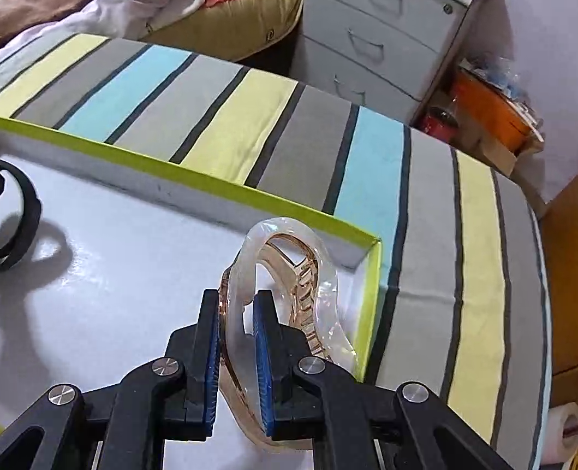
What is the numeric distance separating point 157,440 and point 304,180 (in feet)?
0.620

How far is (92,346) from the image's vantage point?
136mm

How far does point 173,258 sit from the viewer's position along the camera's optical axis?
0.170 metres

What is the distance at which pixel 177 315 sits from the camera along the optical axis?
0.511 ft

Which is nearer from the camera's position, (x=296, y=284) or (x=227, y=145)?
(x=296, y=284)

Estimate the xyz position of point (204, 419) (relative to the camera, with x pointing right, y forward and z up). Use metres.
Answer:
(-0.016, 0.061, -0.039)

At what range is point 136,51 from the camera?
267 mm

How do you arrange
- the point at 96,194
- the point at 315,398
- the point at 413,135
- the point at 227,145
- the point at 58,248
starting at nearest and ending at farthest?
1. the point at 315,398
2. the point at 58,248
3. the point at 96,194
4. the point at 227,145
5. the point at 413,135

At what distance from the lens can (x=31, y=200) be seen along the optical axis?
13.3cm

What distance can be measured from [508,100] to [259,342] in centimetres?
112.1

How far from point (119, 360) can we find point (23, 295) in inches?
2.60

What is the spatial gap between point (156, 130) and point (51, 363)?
0.170 meters

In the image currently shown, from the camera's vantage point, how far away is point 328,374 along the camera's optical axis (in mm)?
75

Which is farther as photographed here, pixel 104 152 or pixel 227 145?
pixel 227 145

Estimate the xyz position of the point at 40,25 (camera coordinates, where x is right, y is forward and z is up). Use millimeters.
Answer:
(-386, 350, 339)

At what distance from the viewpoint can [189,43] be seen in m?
0.604

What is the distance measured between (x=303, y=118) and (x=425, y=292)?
158mm

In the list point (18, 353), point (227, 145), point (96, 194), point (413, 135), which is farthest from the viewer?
point (413, 135)

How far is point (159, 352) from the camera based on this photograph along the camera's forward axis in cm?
14.5

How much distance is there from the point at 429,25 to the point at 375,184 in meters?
0.620

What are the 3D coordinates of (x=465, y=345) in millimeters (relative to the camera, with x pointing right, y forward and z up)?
(116, 187, -70)

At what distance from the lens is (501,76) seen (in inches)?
33.10

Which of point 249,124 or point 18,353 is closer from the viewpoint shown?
point 18,353
